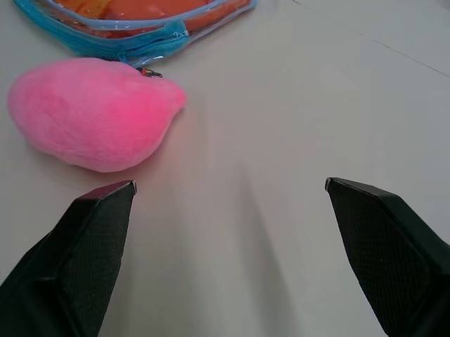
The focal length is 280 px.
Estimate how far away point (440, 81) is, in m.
0.223
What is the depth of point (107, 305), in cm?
7.4
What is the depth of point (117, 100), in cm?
14.5
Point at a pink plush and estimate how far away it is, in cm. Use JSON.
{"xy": [91, 112], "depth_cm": 14.1}
